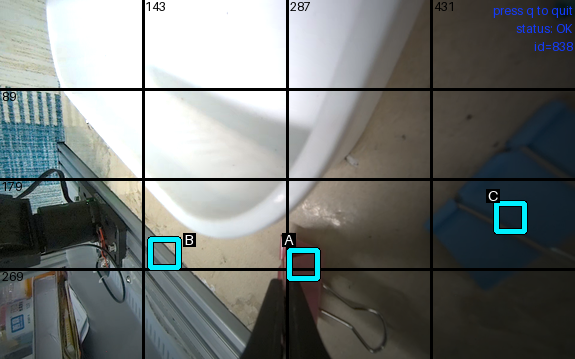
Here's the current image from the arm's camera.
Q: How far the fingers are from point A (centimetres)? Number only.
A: 1.5
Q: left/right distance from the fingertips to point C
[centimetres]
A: 7.1 to the right
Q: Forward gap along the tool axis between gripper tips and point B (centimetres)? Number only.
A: 10.9
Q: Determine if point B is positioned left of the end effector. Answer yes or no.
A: yes
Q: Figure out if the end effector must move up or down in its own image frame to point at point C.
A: up
